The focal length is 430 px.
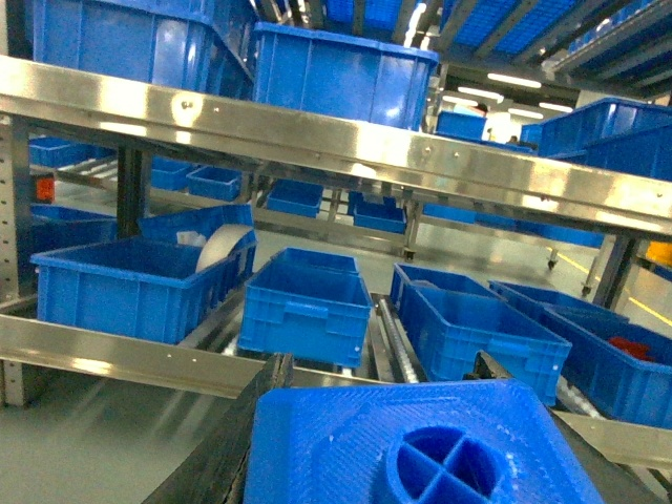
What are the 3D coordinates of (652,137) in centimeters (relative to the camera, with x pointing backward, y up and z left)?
(-100.3, 29.8, -72.9)

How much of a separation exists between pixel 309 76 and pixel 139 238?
0.93 m

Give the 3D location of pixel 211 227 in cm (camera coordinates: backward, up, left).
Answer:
(-148.5, 12.1, 47.1)

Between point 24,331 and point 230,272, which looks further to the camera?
point 230,272

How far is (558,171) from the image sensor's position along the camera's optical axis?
83.6cm

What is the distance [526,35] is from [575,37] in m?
0.17

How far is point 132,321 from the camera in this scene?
3.198 ft

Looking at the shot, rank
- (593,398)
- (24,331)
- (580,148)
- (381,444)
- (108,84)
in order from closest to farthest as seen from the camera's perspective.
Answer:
(381,444)
(108,84)
(24,331)
(593,398)
(580,148)

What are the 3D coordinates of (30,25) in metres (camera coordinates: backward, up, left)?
(-1.007, 0.564, 0.751)

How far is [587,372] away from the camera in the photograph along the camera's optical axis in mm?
1191

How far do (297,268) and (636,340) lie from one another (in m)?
1.21

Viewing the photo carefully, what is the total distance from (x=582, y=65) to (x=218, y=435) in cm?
193.7

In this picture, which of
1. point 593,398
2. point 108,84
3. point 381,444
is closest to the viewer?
point 381,444

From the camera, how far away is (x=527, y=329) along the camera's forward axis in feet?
4.14

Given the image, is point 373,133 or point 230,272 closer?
point 373,133

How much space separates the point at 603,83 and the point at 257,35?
1.49m

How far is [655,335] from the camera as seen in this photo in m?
1.40

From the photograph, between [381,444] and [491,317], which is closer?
[381,444]

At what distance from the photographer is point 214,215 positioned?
1.48 m

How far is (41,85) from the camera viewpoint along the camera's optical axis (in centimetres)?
80.1

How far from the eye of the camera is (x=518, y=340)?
3.374 ft

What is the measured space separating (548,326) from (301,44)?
118.3 centimetres

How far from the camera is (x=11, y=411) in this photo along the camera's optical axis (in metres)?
1.21
